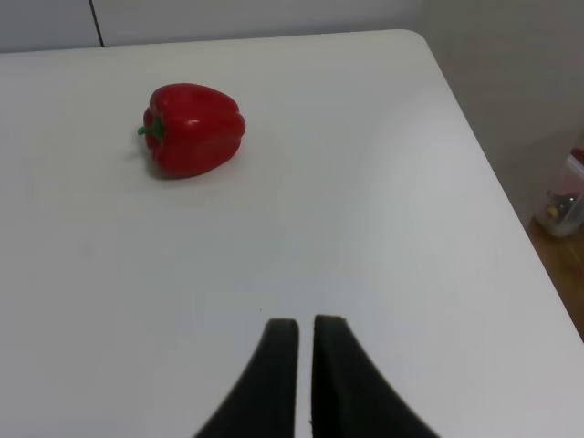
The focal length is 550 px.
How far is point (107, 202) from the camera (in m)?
0.503
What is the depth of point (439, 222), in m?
0.497
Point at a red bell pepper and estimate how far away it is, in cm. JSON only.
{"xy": [193, 128], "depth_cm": 48.3}
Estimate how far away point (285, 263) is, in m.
0.466
